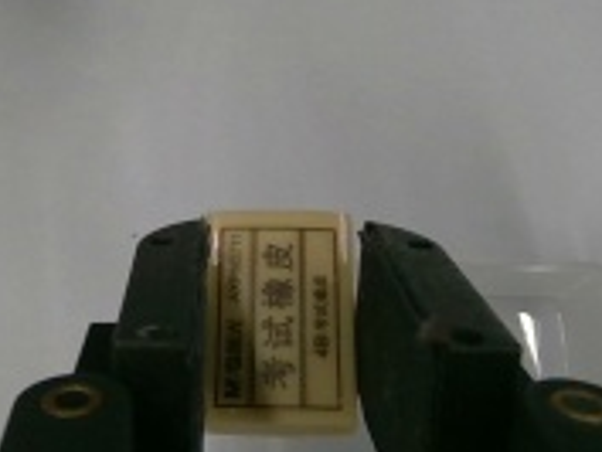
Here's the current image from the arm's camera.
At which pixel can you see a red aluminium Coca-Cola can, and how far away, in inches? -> I'd need a view that shows the red aluminium Coca-Cola can, and this one doesn't.
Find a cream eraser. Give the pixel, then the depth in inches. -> (273,314), 4 inches
